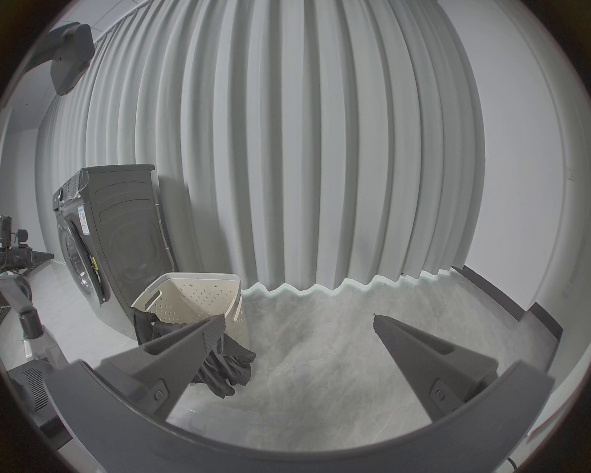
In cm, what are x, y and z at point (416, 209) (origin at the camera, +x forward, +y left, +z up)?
(83.5, -73.8, 16.5)

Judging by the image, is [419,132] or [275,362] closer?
[275,362]

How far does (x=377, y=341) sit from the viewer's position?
629mm

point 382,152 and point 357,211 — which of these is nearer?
point 382,152

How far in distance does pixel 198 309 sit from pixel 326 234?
78.4 centimetres

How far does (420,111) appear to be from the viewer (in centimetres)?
66.4

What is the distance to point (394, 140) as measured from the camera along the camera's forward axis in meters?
0.75

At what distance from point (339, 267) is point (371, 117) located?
890mm

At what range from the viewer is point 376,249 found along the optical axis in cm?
93.2

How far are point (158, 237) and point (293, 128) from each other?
913 millimetres

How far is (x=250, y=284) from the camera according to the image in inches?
40.28

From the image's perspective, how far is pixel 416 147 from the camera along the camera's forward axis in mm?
717

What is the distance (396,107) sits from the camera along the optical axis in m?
0.68

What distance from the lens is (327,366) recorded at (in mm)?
542

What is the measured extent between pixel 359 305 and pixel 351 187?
69.0 centimetres

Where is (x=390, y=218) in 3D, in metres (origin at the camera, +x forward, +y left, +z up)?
(0.923, -0.597, 0.111)

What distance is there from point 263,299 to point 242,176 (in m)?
0.74

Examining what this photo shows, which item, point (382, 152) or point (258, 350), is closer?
point (258, 350)

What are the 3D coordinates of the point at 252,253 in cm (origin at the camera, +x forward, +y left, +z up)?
(98.3, 26.9, -11.0)

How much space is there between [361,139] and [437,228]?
81.9 centimetres

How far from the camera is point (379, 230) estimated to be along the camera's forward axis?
88.1cm
